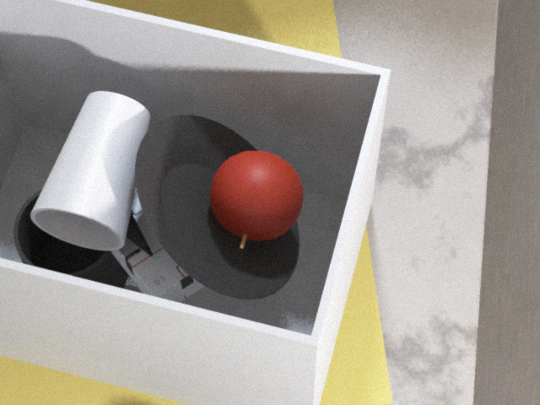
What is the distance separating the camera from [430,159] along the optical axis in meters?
1.164

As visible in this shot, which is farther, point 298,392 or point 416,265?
point 416,265

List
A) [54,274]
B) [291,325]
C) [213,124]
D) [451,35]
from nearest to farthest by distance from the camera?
[54,274] < [213,124] < [291,325] < [451,35]

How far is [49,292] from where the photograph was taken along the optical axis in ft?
3.005

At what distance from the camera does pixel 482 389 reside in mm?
2048

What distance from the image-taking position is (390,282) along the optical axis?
112.1 cm

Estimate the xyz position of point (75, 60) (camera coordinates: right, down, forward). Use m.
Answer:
(-0.144, -0.105, 1.046)

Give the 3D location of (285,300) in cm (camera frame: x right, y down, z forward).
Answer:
(1.2, 7.7, 111.2)

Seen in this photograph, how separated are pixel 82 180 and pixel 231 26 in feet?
1.039

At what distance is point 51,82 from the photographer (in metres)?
1.091

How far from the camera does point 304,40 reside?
121.0 cm

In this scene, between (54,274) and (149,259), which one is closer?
(54,274)

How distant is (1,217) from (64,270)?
0.073 m

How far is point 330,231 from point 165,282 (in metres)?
0.194

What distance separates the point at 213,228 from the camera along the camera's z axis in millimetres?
986

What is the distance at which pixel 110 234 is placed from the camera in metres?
0.990

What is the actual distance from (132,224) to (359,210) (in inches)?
6.29
